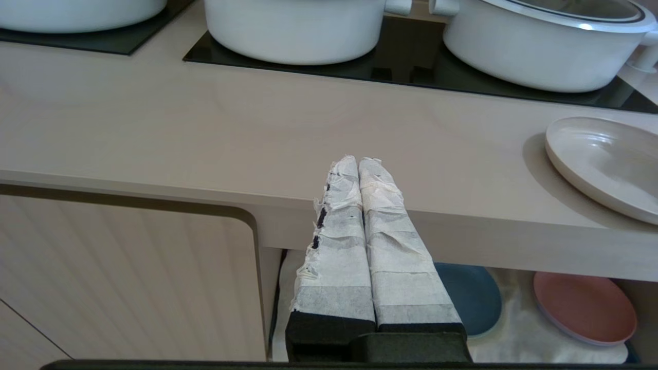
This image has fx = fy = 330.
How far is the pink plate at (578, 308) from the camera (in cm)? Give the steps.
Physical size ≈ 20.3 cm
Endpoints: (538, 305), (635, 314)
Size in pixels = √((635 - 538)² + (314 - 305)²) = 97 px
Distance from the camera = focal length × physical size / size in pixels = 330 × 20.3 / 97 = 69.1 cm
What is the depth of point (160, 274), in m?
0.44
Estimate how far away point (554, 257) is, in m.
0.39
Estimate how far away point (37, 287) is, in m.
0.48
